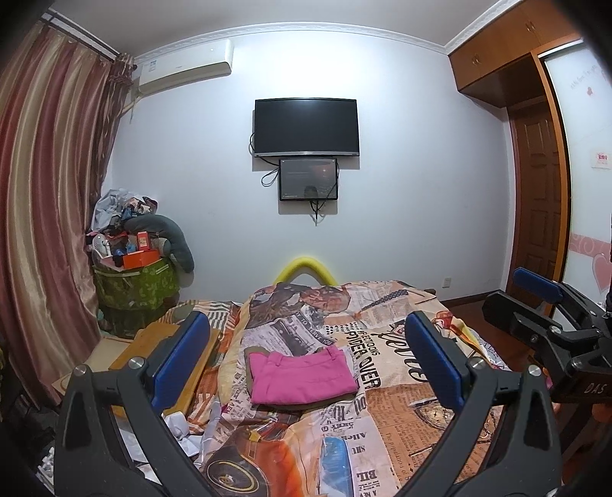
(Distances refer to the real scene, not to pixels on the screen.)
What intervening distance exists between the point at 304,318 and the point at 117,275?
51.36 inches

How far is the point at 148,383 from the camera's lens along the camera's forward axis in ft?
0.207

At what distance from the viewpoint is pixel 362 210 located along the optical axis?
66.55 inches

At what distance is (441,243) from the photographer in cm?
178.8

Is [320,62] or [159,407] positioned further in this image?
[320,62]

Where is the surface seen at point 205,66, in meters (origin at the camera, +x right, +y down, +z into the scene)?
(-0.778, -1.375, 1.277)

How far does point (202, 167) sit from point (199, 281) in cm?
88.4

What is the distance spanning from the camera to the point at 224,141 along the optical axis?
5.053ft

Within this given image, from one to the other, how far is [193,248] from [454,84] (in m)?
2.758

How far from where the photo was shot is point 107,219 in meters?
1.329

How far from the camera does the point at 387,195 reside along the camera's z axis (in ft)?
5.508

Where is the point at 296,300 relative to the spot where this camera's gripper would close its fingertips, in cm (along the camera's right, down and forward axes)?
(-4.3, 18.0, 79.4)

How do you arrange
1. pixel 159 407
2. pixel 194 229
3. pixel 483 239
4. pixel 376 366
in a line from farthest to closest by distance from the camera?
pixel 483 239
pixel 194 229
pixel 376 366
pixel 159 407

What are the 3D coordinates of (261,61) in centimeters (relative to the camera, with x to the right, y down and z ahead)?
(-36.5, -146.6, 141.3)

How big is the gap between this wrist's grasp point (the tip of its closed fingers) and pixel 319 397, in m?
0.449

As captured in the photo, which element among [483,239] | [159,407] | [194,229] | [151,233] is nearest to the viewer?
[159,407]

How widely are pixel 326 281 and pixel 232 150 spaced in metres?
1.200

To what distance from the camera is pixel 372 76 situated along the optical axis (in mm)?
1479

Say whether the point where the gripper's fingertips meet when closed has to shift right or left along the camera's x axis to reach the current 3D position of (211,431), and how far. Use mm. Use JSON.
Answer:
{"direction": "left", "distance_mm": 206}

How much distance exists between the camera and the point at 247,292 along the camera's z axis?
1.759m

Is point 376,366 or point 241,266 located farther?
point 241,266

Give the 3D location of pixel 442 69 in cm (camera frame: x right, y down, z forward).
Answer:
(128.0, -167.4, 146.6)

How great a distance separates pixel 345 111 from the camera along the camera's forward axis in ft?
4.829

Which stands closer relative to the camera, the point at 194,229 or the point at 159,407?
the point at 159,407

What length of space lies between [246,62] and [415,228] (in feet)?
6.285

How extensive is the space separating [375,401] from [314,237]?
1.349 m

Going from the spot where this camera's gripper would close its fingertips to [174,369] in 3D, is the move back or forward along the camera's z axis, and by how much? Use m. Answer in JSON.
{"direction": "back", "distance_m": 0.054}
